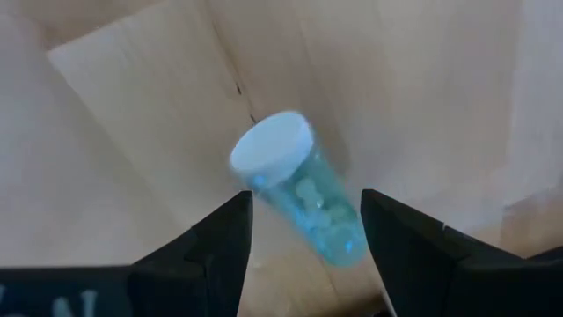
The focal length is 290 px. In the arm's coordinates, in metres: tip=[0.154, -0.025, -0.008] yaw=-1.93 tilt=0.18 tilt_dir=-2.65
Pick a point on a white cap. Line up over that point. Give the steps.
White cap: at (255, 158)
Where the gripper would land: (306, 193)
Gap right in the image ≈ -0.019 m
Gap up in the image ≈ 0.020 m
Image right, in the arm's axes = (cos(yaw), sin(yaw)) = (cos(-1.93), sin(-1.93)) = (-0.352, -0.936)
Image up, in the arm's axes = (-sin(yaw), cos(yaw)) = (0.936, -0.352)
Move = gap right × image right + gap up × image up = -0.019 × (-0.352, -0.936) + 0.020 × (0.936, -0.352) = (0.025, 0.011) m
Target = tip + move = (0.154, -0.025) + (0.025, 0.011) = (0.179, -0.014) m
Distance to move = √(0.025² + 0.011²) = 0.027 m
Lined up to begin with (within 0.02 m)? 0.027 ≥ 0.02, so no
